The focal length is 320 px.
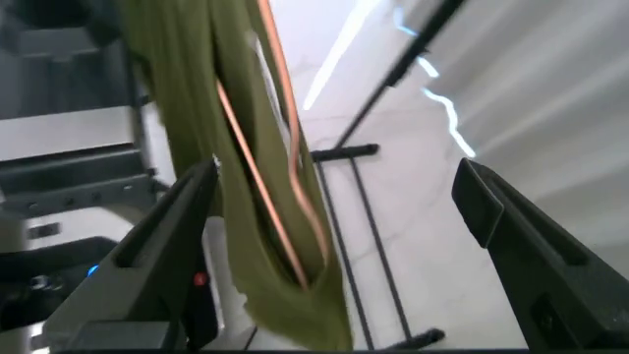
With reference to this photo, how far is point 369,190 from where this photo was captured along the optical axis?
124.5 centimetres

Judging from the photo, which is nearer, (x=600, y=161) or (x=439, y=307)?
(x=600, y=161)

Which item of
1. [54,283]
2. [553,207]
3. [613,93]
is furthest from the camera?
[553,207]

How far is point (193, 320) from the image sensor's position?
70.2cm

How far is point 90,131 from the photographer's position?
1.174ft

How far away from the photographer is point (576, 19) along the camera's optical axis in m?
0.977

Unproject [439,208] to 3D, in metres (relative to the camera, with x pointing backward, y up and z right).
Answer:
(-1.307, -0.131, 0.522)

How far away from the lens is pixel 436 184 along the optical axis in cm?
134.8

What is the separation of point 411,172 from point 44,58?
1.209 metres

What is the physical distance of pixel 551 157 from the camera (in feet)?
3.647

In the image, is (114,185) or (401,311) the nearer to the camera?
(114,185)

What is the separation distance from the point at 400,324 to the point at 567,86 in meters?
0.965

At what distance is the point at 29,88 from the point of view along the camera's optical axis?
1.198ft

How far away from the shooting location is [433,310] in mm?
1139

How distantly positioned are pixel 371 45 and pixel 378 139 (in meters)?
0.507

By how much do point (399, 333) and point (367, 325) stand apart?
121mm

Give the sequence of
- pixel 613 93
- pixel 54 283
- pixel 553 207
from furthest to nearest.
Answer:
pixel 553 207 > pixel 613 93 > pixel 54 283

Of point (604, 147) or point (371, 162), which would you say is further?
point (371, 162)

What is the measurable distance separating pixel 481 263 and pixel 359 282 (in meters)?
0.539

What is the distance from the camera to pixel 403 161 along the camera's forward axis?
134.2cm

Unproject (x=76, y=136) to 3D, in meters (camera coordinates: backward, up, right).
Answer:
(-0.353, 0.045, -0.265)

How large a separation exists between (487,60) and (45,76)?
4.634ft

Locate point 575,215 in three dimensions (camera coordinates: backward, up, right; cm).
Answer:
(-106.3, -13.2, 88.6)
